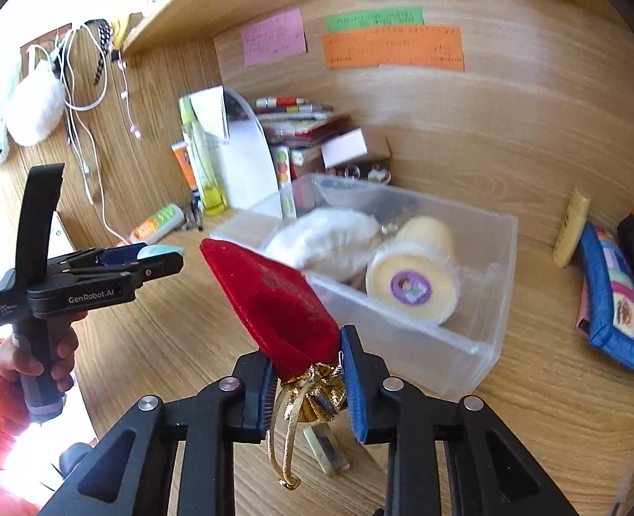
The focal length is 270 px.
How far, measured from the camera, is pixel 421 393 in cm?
6.9

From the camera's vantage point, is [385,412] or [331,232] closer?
[385,412]

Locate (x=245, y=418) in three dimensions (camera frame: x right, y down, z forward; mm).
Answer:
(-20, 46, 65)

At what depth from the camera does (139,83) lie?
1.052 feet

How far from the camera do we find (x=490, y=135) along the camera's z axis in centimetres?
26.4

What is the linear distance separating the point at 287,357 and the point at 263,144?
31.9 cm

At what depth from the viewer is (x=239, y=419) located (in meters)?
0.064

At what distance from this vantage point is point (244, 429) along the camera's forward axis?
0.061 m

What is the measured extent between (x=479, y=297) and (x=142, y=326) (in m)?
0.370

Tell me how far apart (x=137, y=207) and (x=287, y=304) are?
17.76 inches

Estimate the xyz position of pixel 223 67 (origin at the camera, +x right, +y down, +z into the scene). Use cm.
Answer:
(-19.1, -40.0, 43.2)

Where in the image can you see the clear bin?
(477,340)

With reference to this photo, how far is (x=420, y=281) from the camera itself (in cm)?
16.4

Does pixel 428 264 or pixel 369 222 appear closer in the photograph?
pixel 428 264

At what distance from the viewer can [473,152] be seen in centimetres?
29.2

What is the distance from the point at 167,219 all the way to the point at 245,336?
0.979 feet

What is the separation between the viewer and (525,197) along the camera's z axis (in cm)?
27.3

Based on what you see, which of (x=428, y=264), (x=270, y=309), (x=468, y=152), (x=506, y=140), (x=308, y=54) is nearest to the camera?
(x=270, y=309)
